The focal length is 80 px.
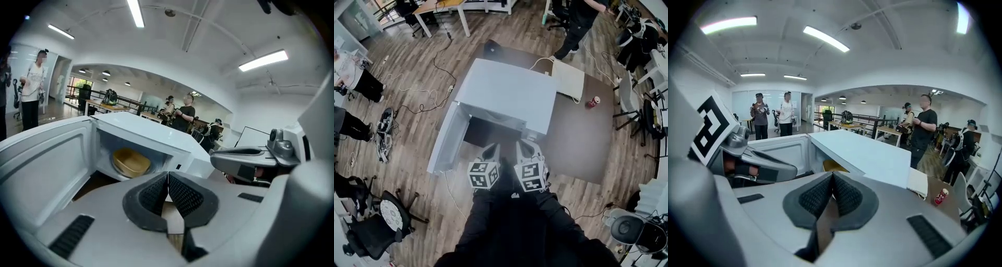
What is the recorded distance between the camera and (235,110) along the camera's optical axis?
8.751ft

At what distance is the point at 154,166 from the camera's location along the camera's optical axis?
40.9 centimetres

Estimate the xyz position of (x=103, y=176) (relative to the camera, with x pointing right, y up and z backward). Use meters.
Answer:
(-0.284, -0.194, -0.270)

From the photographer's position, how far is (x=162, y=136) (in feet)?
0.931

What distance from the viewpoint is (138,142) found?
0.747ft

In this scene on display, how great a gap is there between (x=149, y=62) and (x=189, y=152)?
3.202m

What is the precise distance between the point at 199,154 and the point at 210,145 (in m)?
3.250

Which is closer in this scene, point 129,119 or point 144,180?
point 144,180

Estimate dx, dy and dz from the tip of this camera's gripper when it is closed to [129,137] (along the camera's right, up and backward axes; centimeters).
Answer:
(-12.3, 4.0, -11.3)

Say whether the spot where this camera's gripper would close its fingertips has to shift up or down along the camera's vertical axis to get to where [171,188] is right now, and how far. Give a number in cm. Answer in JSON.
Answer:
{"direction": "down", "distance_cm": 2.2}

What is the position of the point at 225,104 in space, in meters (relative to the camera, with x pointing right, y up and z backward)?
(2.305, 1.148, -2.604)

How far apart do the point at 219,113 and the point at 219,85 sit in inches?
57.81

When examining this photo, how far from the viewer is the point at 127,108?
223.2 centimetres

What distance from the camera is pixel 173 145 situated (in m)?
0.238

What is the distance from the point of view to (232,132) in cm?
264.7

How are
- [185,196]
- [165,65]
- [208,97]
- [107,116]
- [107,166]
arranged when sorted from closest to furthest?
[185,196] → [107,116] → [107,166] → [165,65] → [208,97]

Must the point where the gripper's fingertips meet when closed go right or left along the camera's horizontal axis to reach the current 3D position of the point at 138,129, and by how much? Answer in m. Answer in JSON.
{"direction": "left", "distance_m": 0.107}

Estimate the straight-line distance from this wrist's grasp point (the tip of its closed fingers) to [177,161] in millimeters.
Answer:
148

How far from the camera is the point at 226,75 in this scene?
208.9 cm

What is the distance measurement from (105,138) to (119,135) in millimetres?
156

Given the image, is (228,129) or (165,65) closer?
(165,65)

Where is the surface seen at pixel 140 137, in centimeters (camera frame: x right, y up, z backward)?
(-7.8, -1.2, -22.3)

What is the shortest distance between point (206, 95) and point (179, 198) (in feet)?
10.375

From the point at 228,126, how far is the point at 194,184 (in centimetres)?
382.6

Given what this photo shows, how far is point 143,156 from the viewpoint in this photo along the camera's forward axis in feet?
1.276

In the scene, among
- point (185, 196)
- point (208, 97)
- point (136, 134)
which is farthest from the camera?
point (208, 97)
